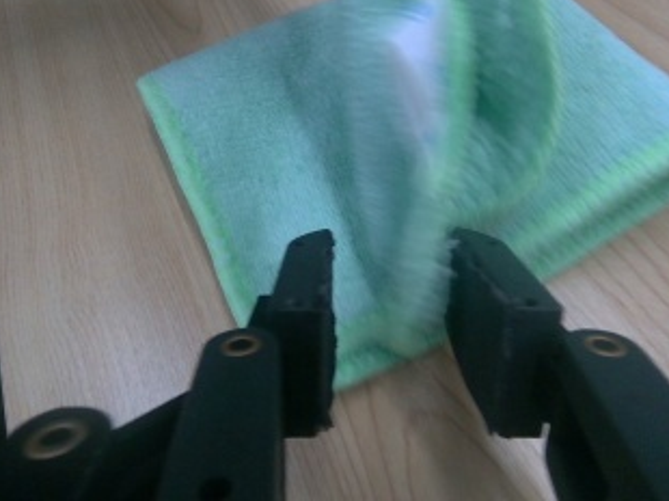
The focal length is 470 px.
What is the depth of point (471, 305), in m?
0.081
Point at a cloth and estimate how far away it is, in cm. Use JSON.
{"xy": [251, 124], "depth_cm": 14.9}
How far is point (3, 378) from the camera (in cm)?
13.5
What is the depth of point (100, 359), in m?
0.133
